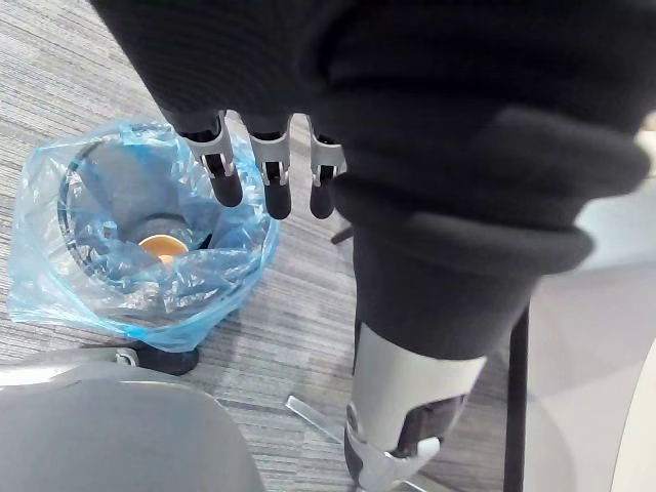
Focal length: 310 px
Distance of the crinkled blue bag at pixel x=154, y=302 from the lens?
about 28.6 cm

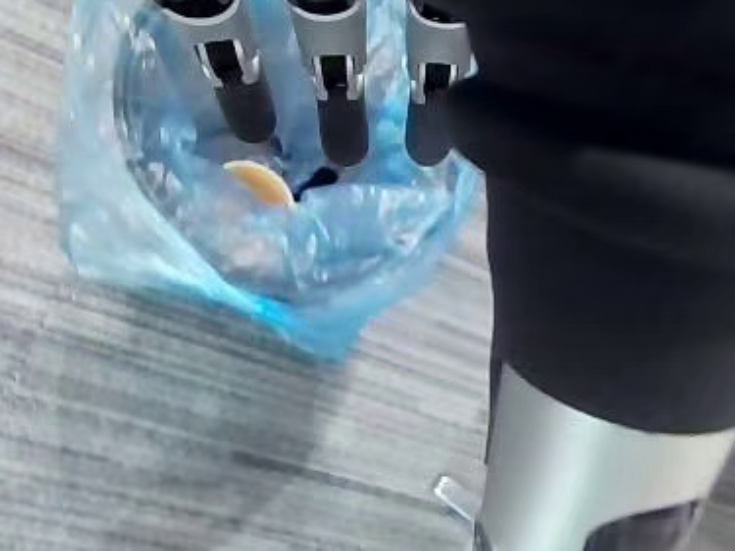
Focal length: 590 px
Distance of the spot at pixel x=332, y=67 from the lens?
about 14.8 cm

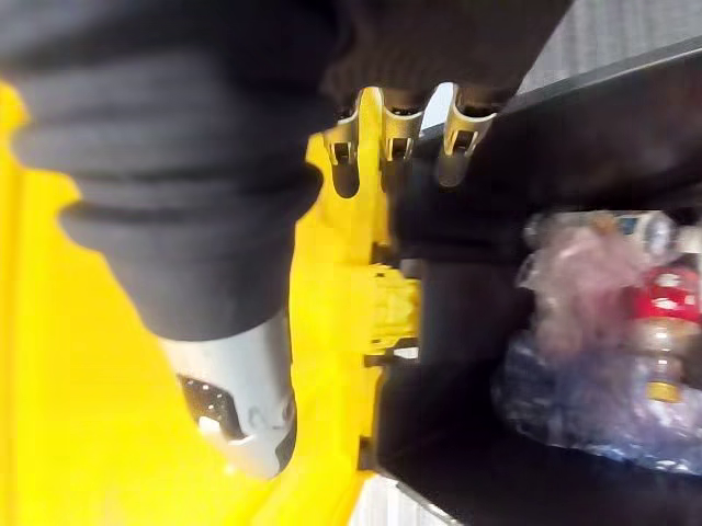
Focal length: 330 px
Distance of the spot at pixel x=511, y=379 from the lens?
about 42.5 cm

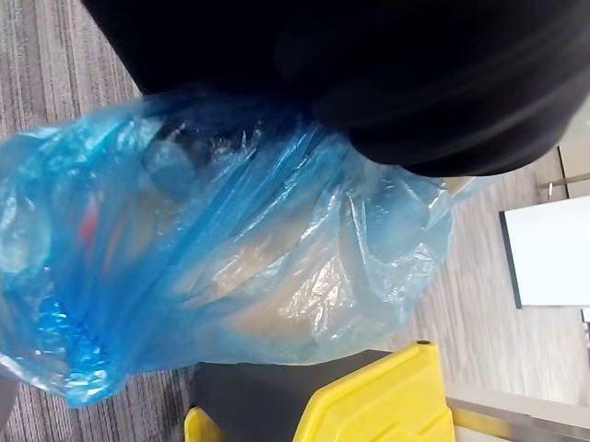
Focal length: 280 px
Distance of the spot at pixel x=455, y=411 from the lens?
about 47.7 cm

